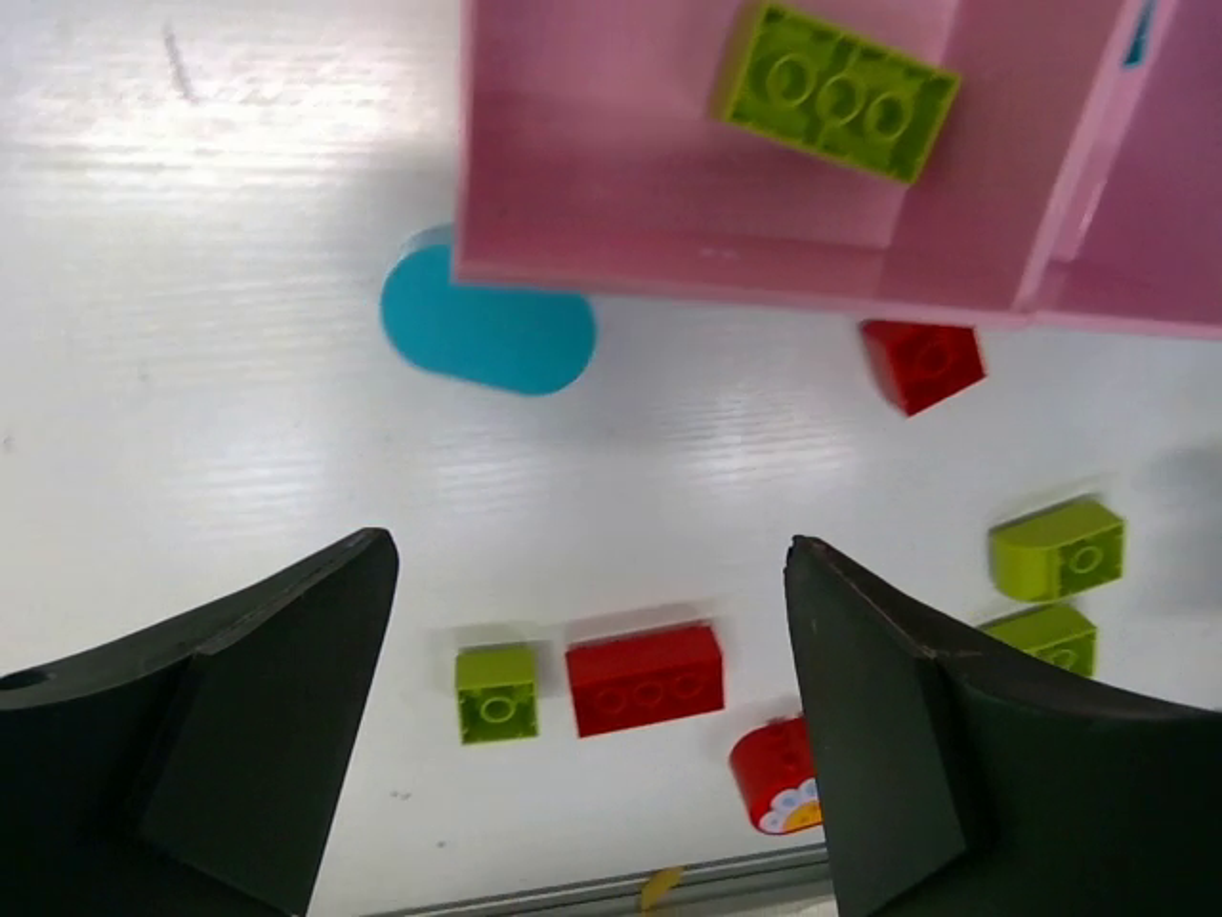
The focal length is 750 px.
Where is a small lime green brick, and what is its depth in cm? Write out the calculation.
Position in the image: (493, 679)
Edges: (492, 649), (502, 738)
Size in pixels = sqrt((502 - 492)^2 + (738 - 649)^2) = 90 px
Actual size: about 3.7 cm
Depth = focal length * actual size / size in pixels = 750 * 3.7 / 90 = 30.8 cm
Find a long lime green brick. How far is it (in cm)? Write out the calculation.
Position in the image: (808, 85)
Edges: (727, 53), (937, 135)
Size in pixels = sqrt((937 - 727)^2 + (135 - 53)^2) = 225 px
Actual size: about 6.7 cm
Depth = focal length * actual size / size in pixels = 750 * 6.7 / 225 = 22.3 cm
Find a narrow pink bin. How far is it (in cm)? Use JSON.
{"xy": [604, 182], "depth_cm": 23.3}
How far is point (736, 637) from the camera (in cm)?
33.0
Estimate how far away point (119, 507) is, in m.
0.26
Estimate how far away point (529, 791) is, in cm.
35.4
